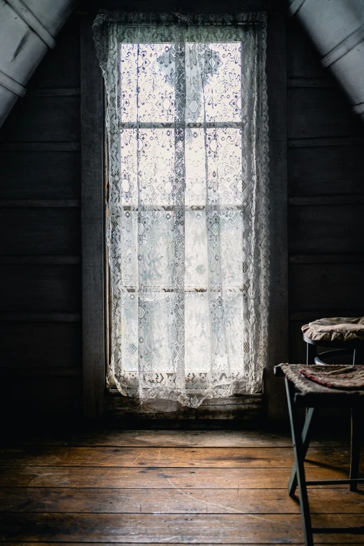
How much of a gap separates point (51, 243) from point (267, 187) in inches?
52.6

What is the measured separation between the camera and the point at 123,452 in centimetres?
252

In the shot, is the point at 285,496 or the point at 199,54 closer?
the point at 285,496

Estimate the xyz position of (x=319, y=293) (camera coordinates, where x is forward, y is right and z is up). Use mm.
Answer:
(2816, 827, -126)

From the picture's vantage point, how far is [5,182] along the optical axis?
283 cm

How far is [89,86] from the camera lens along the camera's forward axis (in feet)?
9.05

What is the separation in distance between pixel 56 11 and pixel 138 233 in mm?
1285

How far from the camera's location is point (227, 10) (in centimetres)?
274

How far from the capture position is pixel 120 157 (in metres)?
2.71

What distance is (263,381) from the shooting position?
2.85 metres

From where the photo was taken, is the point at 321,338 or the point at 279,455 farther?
the point at 279,455

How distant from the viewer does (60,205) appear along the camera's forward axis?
2.81 metres

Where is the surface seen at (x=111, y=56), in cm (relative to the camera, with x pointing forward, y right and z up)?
(268, -40, 123)

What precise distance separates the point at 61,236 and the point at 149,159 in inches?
27.9

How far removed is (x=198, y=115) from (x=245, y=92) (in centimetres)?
31

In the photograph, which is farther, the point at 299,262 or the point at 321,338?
the point at 299,262

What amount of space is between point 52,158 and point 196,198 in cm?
91

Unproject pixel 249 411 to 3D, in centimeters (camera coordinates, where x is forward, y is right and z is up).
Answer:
(286, 41, -84)

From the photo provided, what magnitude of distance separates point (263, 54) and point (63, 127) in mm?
1242

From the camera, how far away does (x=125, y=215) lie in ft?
8.95

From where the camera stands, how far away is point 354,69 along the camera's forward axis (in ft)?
8.21
